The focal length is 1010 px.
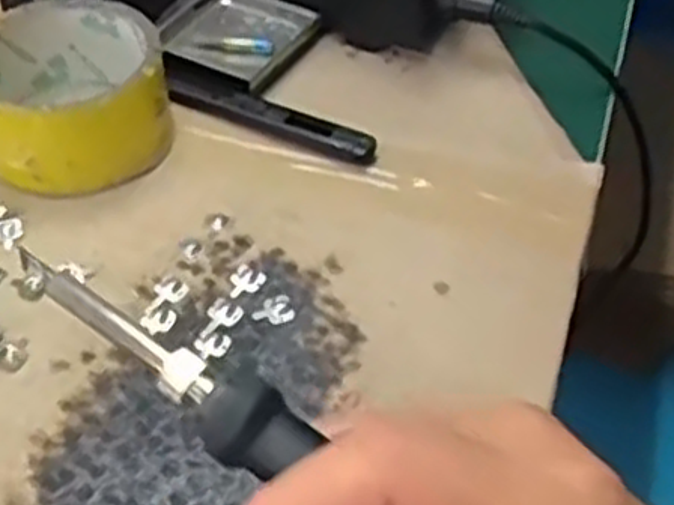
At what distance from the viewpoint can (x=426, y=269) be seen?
1.366 feet

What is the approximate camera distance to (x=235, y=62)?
511 millimetres

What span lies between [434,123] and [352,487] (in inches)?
11.12

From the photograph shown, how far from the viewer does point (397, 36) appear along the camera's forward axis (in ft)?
1.697

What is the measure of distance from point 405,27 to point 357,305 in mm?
178

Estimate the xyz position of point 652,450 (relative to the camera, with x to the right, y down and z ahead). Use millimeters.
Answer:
(408, 256, 1344)

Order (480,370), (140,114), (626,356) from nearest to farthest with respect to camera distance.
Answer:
(480,370) < (140,114) < (626,356)

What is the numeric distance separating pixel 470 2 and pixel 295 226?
0.155 m

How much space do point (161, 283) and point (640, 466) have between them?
42.37 inches

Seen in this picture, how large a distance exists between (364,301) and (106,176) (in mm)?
127

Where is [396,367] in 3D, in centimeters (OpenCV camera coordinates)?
(2.2, 4.3, 37.9)

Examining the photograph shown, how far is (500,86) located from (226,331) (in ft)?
0.651

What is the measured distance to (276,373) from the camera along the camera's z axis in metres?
0.375

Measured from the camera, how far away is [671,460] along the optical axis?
1.345 m

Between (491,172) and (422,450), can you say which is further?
(491,172)

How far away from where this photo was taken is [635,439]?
134.6cm

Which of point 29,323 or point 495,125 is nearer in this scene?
point 29,323

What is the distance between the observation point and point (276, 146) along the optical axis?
46.1 cm

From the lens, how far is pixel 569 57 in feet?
1.638

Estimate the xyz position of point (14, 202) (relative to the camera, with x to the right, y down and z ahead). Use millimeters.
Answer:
(-140, -22, 433)

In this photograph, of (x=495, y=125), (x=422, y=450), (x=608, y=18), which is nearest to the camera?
(x=422, y=450)

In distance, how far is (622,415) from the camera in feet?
4.374
